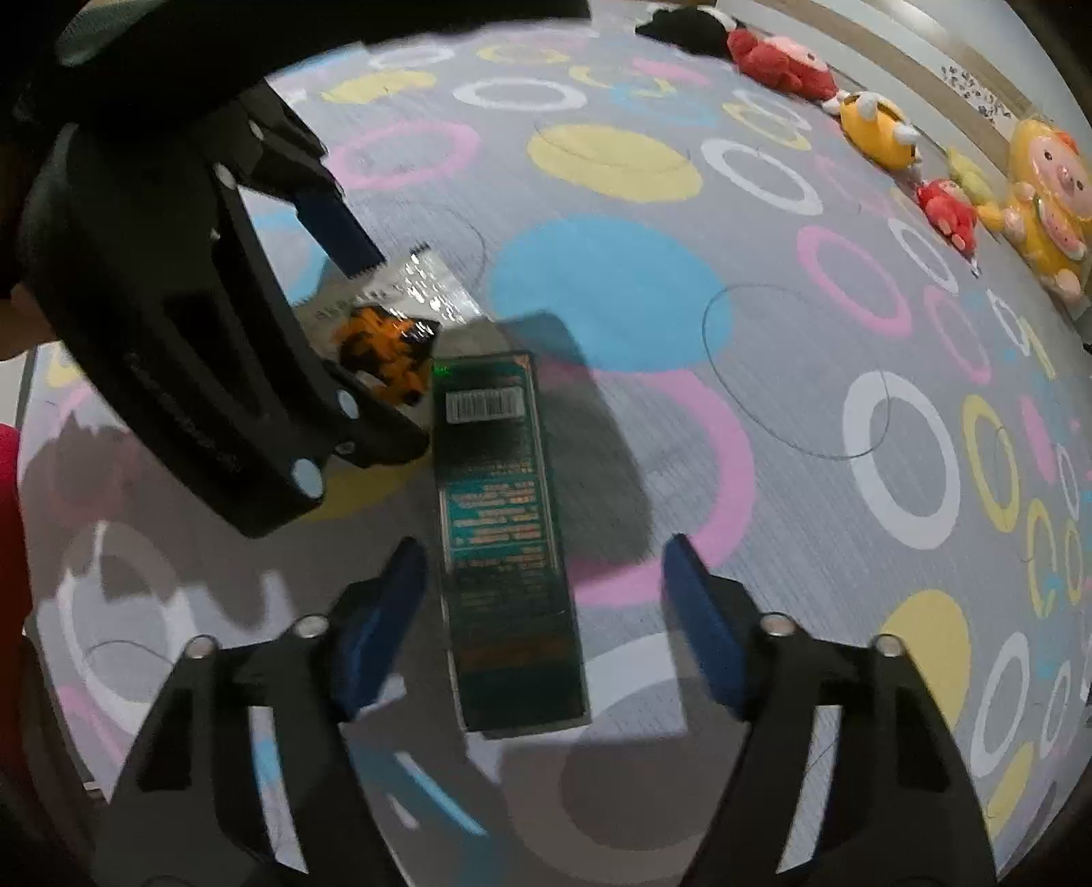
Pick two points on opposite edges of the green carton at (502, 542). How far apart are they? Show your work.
Real size ~ 3.4 cm
Endpoints: (443, 552), (559, 533)
Size in pixels = sqrt((559 - 443)**2 + (552 - 533)**2) = 118 px
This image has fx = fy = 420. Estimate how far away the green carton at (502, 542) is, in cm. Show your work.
Distance from the camera = focal length * real size / size in pixels = 420 * 3.4 / 118 = 12.1 cm
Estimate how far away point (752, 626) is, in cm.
7.4
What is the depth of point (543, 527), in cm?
11.8
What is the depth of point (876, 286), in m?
0.213
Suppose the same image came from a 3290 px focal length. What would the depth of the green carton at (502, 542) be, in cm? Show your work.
Distance from the camera = focal length * real size / size in pixels = 3290 * 3.4 / 118 = 94.8 cm
